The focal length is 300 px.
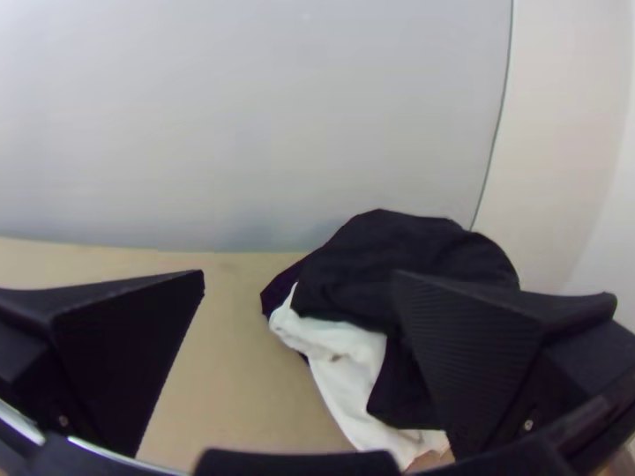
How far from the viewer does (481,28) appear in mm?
460

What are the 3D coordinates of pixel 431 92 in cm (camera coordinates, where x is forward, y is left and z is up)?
(52.0, -23.1, 27.9)

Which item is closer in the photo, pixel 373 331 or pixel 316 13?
pixel 373 331

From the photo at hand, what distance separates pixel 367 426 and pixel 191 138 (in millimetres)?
486

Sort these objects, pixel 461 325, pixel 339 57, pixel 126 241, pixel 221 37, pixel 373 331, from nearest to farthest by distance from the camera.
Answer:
pixel 461 325 → pixel 373 331 → pixel 221 37 → pixel 339 57 → pixel 126 241

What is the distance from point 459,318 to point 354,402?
0.248m

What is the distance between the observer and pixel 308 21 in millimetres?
404

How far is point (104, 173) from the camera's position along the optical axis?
1.473 ft

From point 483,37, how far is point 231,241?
695 millimetres

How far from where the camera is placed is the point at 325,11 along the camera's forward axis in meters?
0.400

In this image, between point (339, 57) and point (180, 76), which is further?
point (339, 57)

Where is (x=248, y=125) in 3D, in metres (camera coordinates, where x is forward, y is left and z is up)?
(0.477, 0.116, 0.189)

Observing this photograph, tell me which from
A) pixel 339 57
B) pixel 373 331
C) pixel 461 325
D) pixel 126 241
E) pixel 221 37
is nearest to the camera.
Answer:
pixel 461 325

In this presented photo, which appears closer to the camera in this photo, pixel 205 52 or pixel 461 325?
pixel 461 325

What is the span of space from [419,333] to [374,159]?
517mm

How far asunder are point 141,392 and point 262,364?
301mm

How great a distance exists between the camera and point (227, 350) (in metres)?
0.353

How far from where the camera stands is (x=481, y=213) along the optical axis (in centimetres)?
71.4

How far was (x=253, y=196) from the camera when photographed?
0.547 meters

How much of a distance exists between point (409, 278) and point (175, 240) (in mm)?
552

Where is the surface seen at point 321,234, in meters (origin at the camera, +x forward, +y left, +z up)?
(0.625, -0.008, 0.008)

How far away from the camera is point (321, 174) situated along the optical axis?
0.557 m

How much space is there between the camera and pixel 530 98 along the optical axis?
1.853 feet
